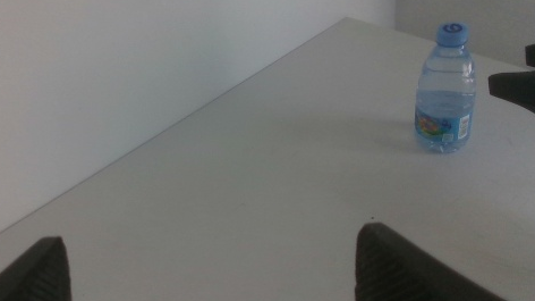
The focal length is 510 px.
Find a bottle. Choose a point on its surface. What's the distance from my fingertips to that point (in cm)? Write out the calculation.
Where the fingertips would meet: at (222, 260), depth ≈ 11.9 cm
Bottle: at (446, 89), depth ≈ 58.9 cm
Forward = object depth - fingertip depth = 58.9 - 11.9 = 47.0 cm
Right of the fingertips ≈ 27.0 cm
Down from the fingertips ≈ -8.3 cm
Total distance = sqrt(forward^2 + right^2 + down^2) = sqrt(47.0^2 + 27.0^2 + (-8.3)^2) = 54.8 cm
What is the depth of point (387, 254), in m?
0.100
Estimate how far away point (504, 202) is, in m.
0.566
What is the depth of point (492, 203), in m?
0.568
